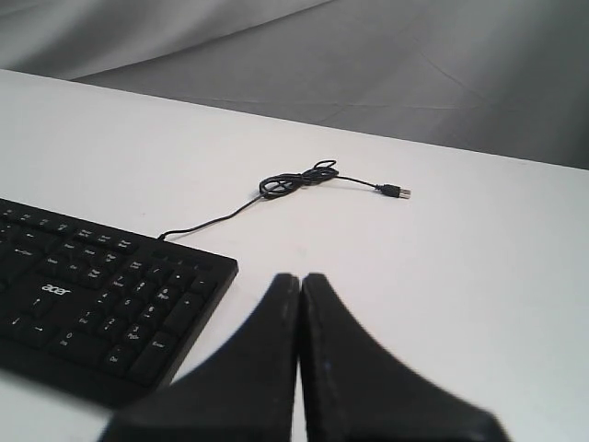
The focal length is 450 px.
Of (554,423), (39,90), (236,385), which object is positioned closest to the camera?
(236,385)

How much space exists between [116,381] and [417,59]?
2.754ft

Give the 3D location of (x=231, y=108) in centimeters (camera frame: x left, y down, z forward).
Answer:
(15.0, -23.0, 109.3)

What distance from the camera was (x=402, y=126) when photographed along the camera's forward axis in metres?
1.005

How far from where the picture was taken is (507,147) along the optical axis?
37.75 inches

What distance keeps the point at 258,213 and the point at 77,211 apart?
0.583 feet

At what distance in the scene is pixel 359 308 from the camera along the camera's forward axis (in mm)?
362

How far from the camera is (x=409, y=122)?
0.995m

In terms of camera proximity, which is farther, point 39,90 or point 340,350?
point 39,90

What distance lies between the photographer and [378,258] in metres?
0.414

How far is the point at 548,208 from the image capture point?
0.500m

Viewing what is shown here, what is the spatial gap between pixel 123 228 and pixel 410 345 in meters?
0.277

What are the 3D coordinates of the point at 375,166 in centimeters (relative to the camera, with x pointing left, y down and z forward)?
(-10.1, -4.6, 55.9)

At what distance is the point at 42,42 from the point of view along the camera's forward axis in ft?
3.627

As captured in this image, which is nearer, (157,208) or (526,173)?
(157,208)

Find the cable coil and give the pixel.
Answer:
(294, 180)

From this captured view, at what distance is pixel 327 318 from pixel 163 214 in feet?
1.277

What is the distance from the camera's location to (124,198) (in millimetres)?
474
